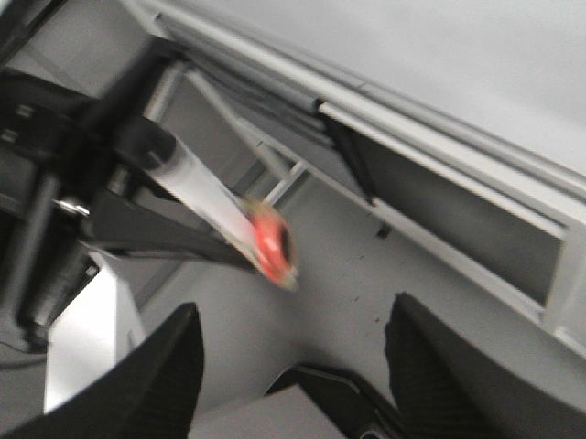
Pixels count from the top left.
Question: How far does the hand have to reach forward to get level with the marker at (202, 196)?
Answer: ~80 millimetres

Question: Compared with the jaws, is the marker at (202, 196) on the left or the right?
Answer: left

